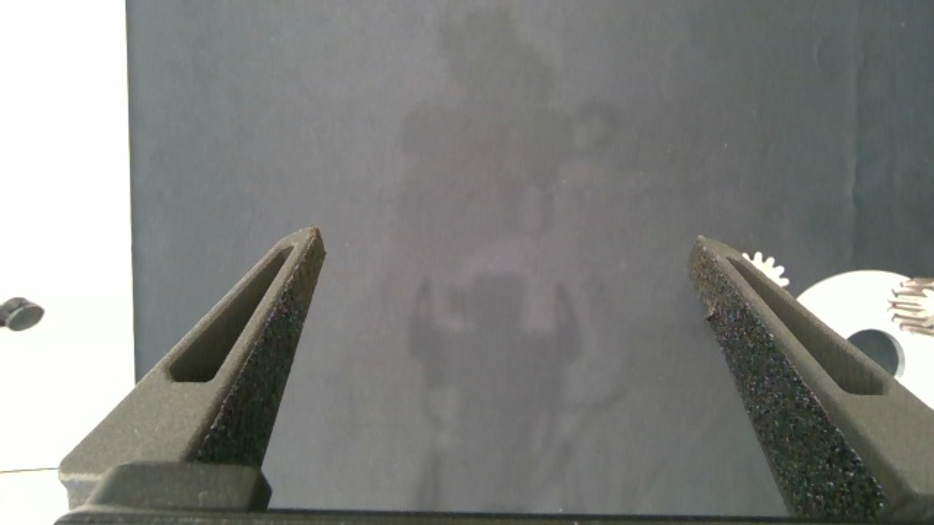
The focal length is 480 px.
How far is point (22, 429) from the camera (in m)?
0.401
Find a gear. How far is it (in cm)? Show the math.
Location: (912, 304)
Endpoints: (911, 279), (911, 331)
Size in pixels = 331 - 279 = 52 px
True size: about 4.0 cm
Distance = focal length * true size / size in pixels = 480 * 4.0 / 52 = 36.9 cm
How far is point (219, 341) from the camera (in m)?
0.087
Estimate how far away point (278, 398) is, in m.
0.095
